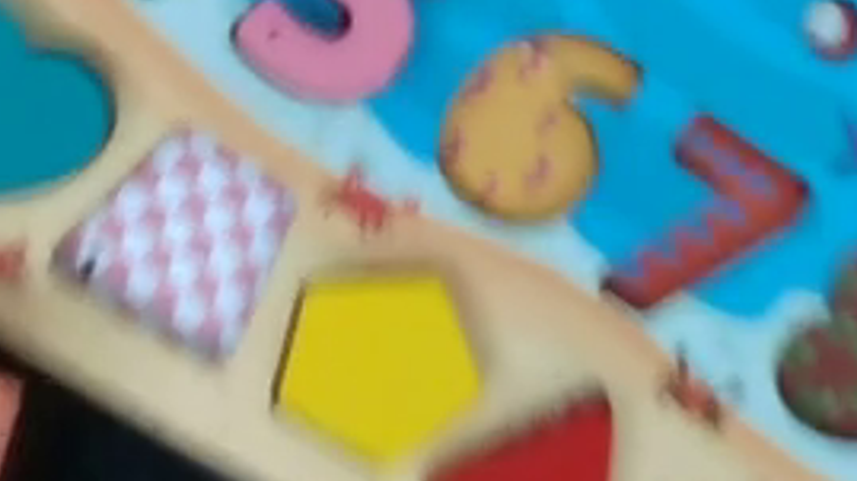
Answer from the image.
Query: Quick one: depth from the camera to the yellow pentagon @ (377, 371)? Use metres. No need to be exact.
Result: approx. 0.36 metres
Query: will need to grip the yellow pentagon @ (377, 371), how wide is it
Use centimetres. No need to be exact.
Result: approx. 4 centimetres
